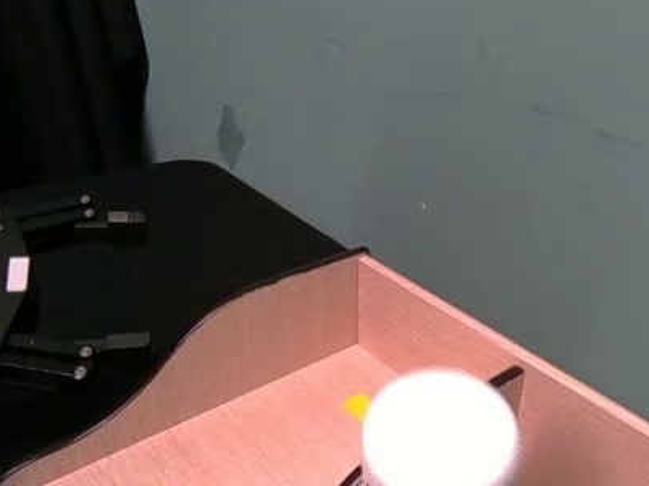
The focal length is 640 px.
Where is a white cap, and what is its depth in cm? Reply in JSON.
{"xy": [439, 430], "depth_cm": 13.3}
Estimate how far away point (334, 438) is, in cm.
28.6
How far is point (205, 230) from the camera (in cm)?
64.6
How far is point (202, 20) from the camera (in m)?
0.71
